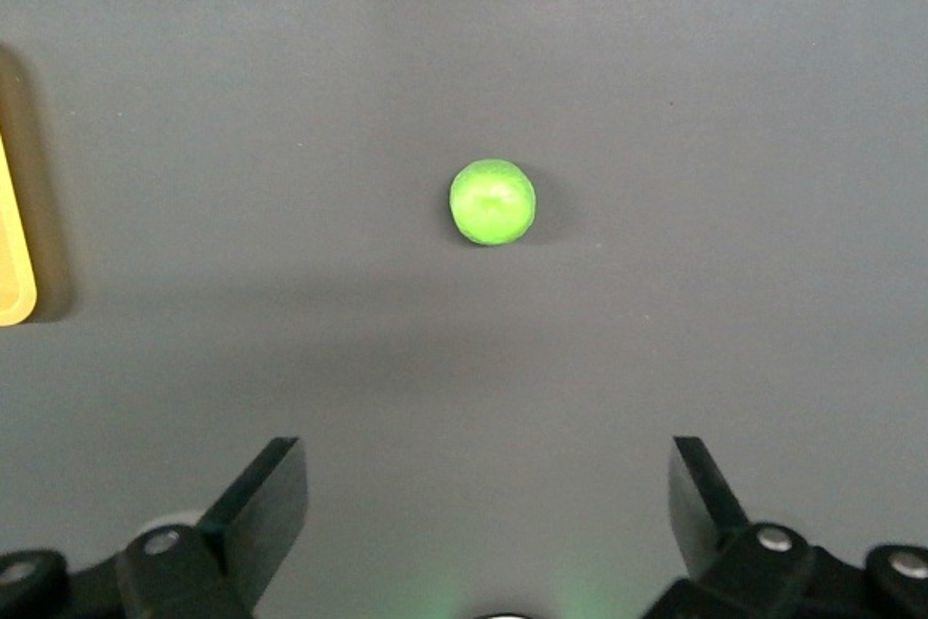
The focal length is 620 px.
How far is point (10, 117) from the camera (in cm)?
56.4
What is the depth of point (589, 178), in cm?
57.8
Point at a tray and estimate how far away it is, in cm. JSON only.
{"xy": [13, 240], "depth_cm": 56.9}
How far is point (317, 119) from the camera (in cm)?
56.5
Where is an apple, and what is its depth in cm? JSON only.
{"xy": [493, 203], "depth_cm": 51.6}
